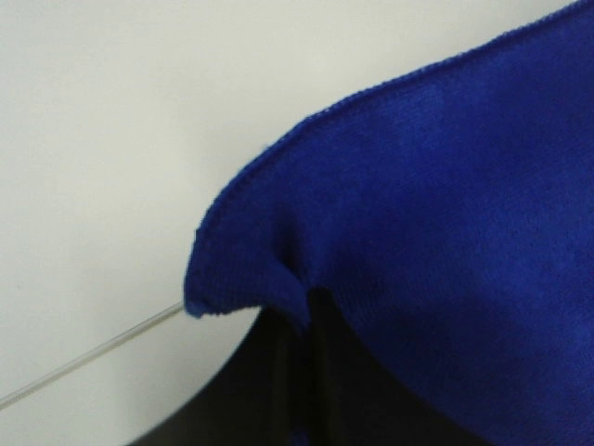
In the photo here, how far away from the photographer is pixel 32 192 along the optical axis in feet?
0.803

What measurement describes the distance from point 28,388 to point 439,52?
26.0 centimetres

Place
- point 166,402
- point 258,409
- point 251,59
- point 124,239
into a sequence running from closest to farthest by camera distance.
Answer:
point 258,409 < point 166,402 < point 124,239 < point 251,59

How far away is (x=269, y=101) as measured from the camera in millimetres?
256

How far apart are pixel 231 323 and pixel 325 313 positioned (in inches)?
4.22

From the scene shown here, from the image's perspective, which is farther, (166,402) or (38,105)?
(38,105)

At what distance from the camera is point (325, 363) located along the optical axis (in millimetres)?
82

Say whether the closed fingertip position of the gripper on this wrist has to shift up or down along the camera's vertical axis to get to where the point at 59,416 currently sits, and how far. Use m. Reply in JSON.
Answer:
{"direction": "down", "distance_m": 0.056}

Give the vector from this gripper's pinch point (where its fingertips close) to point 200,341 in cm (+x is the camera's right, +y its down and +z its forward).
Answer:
(-4.1, 2.8, 7.6)

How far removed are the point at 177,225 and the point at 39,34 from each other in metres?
0.183

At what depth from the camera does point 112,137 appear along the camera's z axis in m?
0.256

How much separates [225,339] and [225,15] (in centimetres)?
20.3

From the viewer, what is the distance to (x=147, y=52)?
0.286 meters

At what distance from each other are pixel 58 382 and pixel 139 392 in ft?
0.121

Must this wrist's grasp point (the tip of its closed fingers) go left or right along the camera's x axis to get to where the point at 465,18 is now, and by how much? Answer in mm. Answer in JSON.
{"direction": "right", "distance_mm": 98}

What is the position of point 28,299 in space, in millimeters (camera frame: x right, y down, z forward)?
(-124, 45, 215)

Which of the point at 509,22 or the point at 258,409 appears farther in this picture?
the point at 509,22

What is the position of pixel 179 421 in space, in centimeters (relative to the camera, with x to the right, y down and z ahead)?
(-1.6, 3.1, 6.5)

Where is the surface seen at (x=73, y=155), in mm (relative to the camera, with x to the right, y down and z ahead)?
(-122, -26, 254)

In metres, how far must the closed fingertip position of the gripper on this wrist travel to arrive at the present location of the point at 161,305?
0.106

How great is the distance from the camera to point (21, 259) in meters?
0.226

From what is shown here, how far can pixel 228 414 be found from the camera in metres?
0.066

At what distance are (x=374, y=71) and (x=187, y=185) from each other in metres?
0.121

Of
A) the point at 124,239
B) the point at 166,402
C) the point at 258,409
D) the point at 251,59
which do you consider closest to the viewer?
the point at 258,409

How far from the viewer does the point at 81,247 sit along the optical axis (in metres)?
0.226

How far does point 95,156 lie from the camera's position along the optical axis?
252mm
